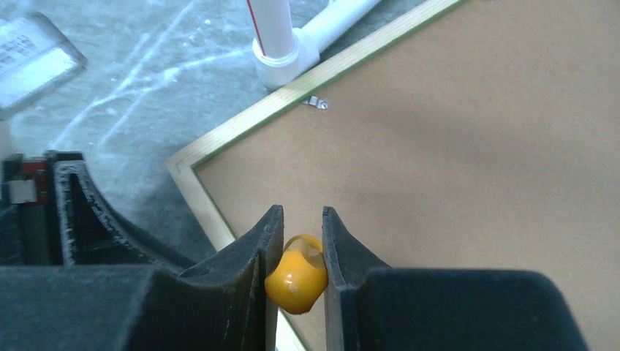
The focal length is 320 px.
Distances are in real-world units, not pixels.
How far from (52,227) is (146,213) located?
11.4cm

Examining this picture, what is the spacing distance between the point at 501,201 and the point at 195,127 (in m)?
0.251

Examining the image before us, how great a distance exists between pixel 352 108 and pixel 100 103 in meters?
0.210

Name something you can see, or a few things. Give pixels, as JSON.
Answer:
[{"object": "yellow-handled screwdriver", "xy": [295, 274]}]

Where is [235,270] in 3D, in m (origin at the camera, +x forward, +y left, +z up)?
(0.076, 0.019, -0.023)

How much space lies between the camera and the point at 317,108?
0.256 metres

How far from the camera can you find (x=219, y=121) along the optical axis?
10.34 inches

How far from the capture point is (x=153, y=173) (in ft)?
0.825

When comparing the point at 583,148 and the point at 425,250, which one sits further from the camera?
the point at 583,148

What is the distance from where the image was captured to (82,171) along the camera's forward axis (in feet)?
0.446

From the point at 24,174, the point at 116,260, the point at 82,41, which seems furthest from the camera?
the point at 82,41

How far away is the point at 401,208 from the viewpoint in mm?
240

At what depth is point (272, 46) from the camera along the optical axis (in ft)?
0.681

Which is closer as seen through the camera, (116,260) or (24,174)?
(24,174)

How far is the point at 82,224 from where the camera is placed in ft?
0.456

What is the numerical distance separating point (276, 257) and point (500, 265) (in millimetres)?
213

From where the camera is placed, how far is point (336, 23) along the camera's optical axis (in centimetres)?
26.0

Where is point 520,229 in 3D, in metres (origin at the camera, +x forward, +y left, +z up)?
(0.241, -0.157, -0.043)
